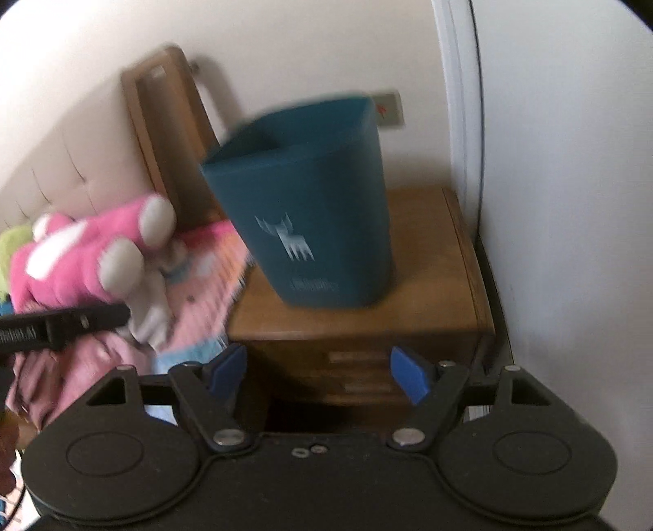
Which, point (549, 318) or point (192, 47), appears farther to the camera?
point (192, 47)

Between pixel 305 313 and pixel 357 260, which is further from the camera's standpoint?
pixel 305 313

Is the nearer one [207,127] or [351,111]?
[351,111]

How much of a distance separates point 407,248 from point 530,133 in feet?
1.07

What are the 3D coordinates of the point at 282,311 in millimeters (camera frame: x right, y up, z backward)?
(-72, -58, -548)

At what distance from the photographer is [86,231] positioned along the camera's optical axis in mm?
542

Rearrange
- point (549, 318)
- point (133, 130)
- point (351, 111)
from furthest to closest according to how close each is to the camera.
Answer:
point (133, 130) → point (351, 111) → point (549, 318)

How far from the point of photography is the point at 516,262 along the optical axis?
1.423 feet

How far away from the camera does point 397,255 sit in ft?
1.87

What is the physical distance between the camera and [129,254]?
0.47 m

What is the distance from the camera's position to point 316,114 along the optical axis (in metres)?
0.44

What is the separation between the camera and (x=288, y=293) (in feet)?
1.68

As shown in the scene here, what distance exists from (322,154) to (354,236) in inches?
5.13

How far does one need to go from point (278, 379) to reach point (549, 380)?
56.7 cm

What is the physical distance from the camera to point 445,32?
39.0 centimetres

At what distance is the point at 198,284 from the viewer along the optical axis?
2.043ft

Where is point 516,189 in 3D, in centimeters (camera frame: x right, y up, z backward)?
(30.7, 14.3, -39.2)

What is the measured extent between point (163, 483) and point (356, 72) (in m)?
0.66

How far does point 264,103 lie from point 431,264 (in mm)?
487

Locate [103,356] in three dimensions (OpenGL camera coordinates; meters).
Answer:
(-0.380, -0.132, -0.415)

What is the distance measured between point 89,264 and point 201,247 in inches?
11.94

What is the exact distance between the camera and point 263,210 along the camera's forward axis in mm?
363

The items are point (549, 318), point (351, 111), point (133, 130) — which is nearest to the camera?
point (549, 318)
